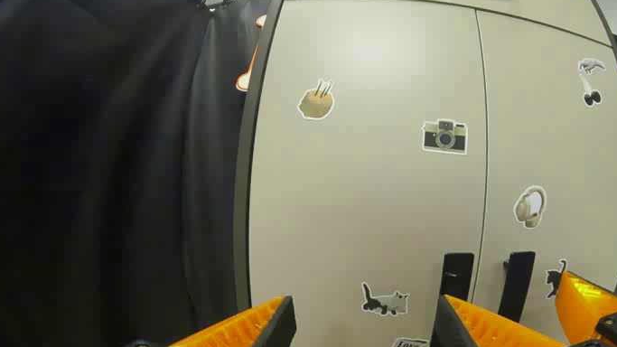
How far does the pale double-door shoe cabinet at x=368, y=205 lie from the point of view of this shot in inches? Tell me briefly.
The depth is 10.8in.
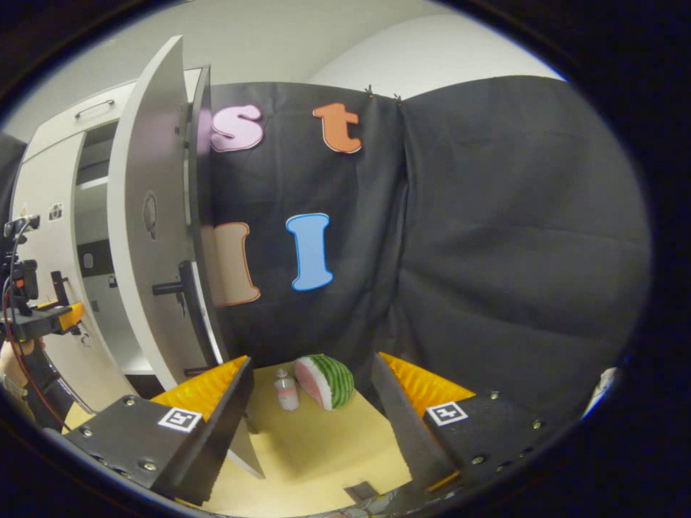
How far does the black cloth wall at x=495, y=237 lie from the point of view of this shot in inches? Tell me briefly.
The depth is 23.8in.
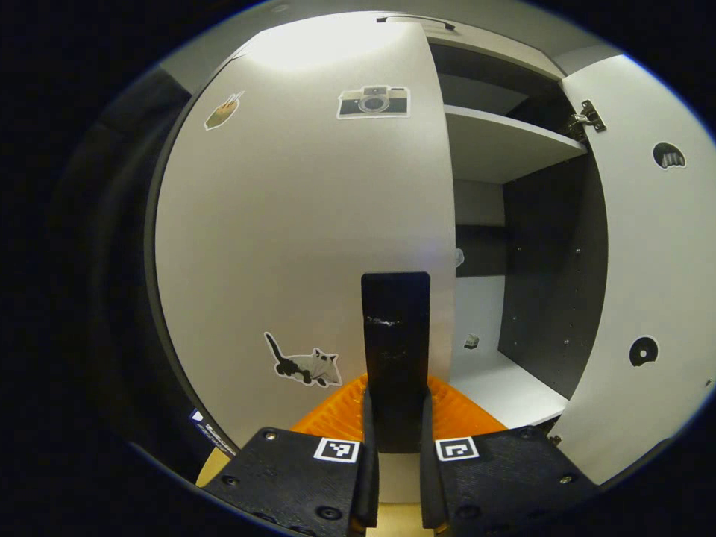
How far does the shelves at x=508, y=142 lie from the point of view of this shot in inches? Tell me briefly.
The depth is 8.9in.
